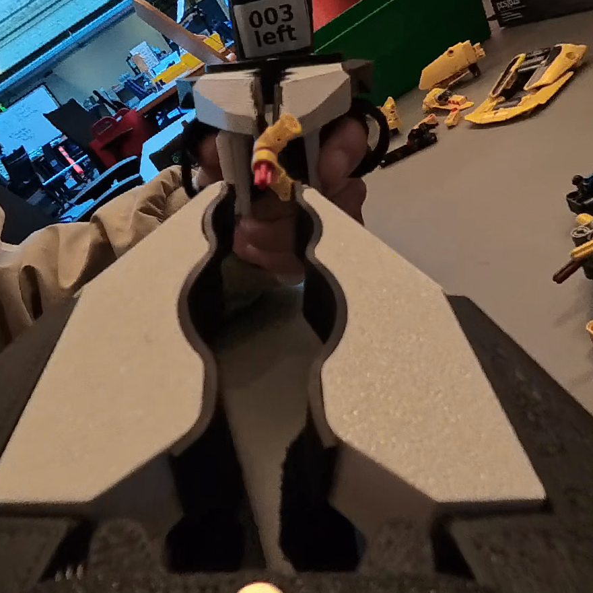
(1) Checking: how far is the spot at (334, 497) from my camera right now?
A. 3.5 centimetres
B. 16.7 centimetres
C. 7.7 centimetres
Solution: C
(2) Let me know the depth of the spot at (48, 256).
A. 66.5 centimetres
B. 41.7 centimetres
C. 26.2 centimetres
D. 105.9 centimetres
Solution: B
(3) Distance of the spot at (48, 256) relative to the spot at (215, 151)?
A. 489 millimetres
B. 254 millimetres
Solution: B
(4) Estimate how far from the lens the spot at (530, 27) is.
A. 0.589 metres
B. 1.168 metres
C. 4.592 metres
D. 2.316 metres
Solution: A
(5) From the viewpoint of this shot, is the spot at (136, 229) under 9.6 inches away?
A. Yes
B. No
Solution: B
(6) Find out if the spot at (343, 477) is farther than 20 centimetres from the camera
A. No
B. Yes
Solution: A
